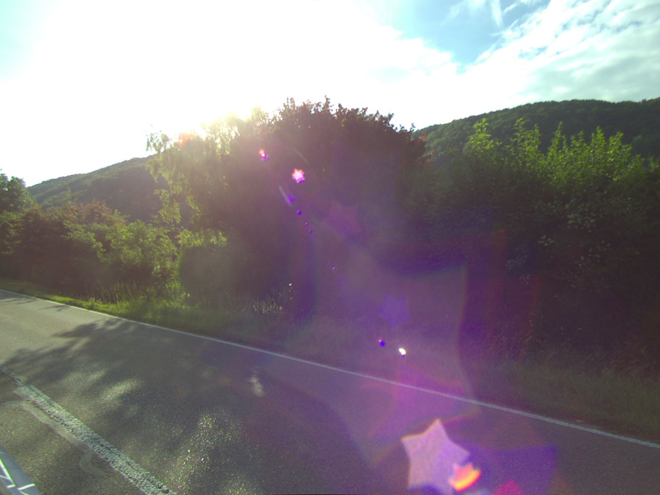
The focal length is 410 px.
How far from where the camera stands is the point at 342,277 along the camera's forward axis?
11509mm

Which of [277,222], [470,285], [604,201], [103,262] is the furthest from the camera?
[103,262]

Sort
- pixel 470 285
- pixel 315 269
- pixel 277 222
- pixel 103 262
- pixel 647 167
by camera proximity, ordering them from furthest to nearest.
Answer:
pixel 103 262, pixel 315 269, pixel 277 222, pixel 470 285, pixel 647 167

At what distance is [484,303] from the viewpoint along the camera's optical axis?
8.94 metres

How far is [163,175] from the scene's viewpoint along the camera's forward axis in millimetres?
21470

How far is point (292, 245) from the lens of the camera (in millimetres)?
11612

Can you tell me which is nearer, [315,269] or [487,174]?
[487,174]

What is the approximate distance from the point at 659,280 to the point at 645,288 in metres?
0.50

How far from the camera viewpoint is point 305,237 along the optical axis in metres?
11.2

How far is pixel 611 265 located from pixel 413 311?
422 centimetres

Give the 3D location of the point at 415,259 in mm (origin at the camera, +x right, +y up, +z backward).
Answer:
(2051, -280, -9967)

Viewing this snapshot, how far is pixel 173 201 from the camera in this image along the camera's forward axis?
2010 centimetres

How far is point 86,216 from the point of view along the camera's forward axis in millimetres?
22976

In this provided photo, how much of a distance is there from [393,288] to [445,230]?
7.70 ft

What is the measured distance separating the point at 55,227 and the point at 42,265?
477 centimetres

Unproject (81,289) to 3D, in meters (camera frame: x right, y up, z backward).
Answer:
(-12.28, -2.01, -20.02)

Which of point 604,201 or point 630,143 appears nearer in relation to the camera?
point 604,201

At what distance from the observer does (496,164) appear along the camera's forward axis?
8.88 meters

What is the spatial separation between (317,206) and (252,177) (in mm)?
2155

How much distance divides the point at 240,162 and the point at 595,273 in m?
8.82

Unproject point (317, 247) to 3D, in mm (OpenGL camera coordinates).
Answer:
(-345, 0, -11107)

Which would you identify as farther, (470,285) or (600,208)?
(470,285)

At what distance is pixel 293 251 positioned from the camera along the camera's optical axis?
1129cm
